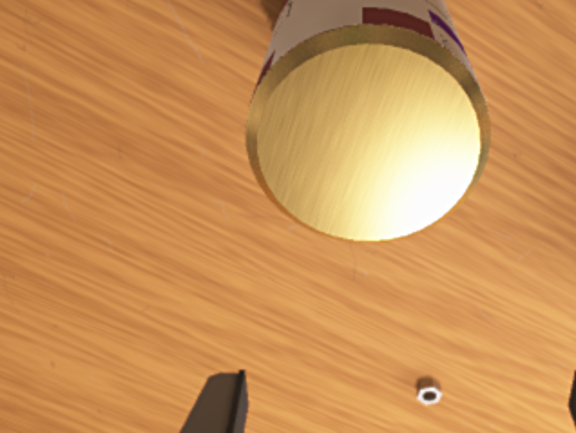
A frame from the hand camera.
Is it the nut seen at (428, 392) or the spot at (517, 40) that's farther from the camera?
nut seen at (428, 392)
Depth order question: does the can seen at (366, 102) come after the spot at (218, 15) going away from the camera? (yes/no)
no
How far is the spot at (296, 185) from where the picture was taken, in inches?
8.1
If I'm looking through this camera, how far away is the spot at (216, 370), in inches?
16.2
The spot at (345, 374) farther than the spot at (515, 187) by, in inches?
3.2
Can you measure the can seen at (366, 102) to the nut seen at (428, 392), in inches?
10.5
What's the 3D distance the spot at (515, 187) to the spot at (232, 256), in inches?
5.9
